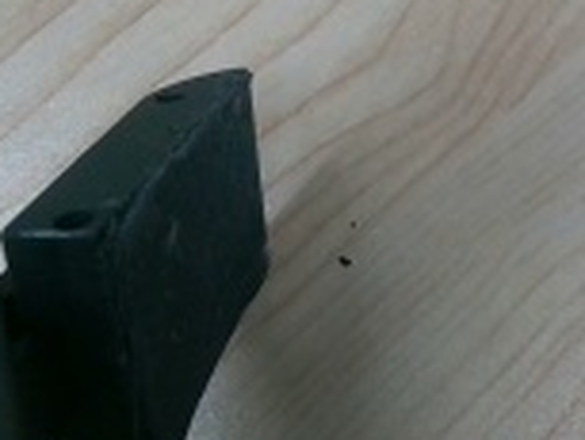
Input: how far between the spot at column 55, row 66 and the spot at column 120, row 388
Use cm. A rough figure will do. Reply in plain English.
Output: The vector from the spot at column 55, row 66 to the spot at column 120, row 388 has a length of 6 cm.
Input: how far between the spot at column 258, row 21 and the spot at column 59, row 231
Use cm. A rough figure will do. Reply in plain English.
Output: The vector from the spot at column 258, row 21 to the spot at column 59, row 231 has a length of 6 cm.
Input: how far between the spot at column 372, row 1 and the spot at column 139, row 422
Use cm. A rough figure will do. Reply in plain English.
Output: The vector from the spot at column 372, row 1 to the spot at column 139, row 422 has a length of 7 cm.
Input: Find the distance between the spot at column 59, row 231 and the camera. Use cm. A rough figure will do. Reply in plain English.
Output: The distance from the camera to the spot at column 59, row 231 is 6 cm.
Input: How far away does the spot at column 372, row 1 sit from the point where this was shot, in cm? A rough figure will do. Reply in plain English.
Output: The camera's distance to the spot at column 372, row 1 comes out to 12 cm.
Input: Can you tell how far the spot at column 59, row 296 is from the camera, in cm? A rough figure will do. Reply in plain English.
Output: The camera is separated from the spot at column 59, row 296 by 7 cm.
